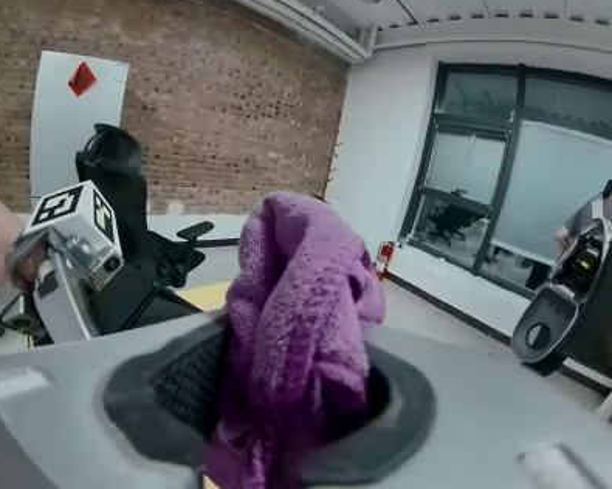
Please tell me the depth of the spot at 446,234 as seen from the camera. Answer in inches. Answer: 92.1
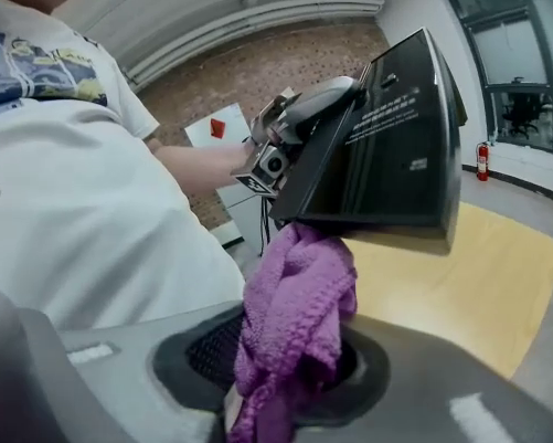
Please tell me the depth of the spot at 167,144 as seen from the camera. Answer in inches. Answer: 65.8
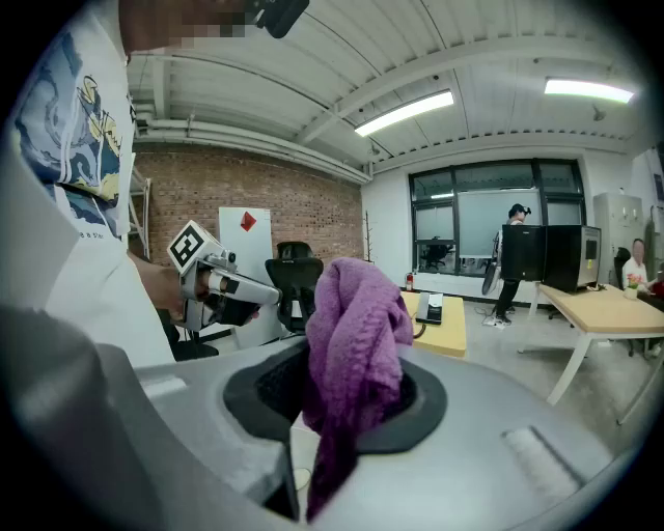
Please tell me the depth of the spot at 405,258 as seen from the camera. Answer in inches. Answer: 117.3
